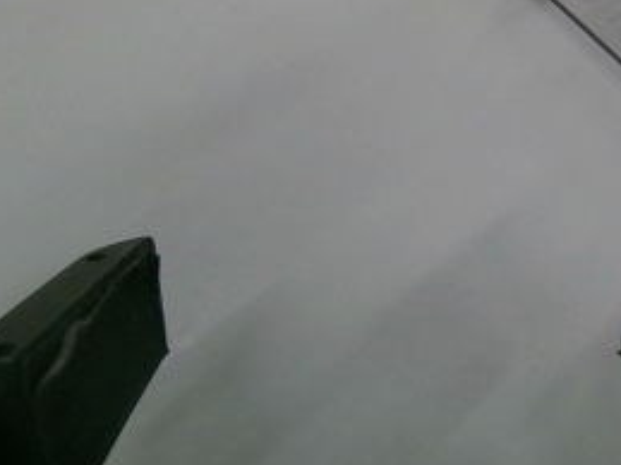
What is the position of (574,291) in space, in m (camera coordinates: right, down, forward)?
(0.070, 0.016, 0.134)

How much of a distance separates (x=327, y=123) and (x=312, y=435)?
0.284 feet

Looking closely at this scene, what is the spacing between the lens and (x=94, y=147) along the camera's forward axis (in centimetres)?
15.2

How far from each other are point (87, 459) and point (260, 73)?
0.12 meters

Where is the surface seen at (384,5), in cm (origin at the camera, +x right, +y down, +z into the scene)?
(2.5, -7.7, 17.4)

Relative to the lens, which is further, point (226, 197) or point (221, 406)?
point (226, 197)

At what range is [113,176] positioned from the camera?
148 millimetres

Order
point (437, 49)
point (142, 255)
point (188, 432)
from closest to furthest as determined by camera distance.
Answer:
point (142, 255)
point (188, 432)
point (437, 49)

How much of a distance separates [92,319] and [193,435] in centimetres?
5.9

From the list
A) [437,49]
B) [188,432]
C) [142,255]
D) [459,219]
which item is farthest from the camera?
[437,49]

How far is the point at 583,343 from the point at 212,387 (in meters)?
0.09

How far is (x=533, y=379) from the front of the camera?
125 millimetres

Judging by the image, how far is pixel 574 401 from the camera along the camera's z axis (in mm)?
123

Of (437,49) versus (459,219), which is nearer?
(459,219)

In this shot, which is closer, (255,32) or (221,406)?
(221,406)

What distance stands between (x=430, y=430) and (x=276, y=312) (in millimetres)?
46

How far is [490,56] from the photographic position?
0.17 m

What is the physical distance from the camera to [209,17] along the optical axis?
0.17 m

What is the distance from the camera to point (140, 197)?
145mm

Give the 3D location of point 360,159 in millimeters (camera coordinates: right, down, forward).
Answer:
(15, -21, 150)

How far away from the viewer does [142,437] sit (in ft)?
0.40

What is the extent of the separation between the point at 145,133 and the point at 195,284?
49mm

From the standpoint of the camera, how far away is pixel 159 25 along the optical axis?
170 millimetres
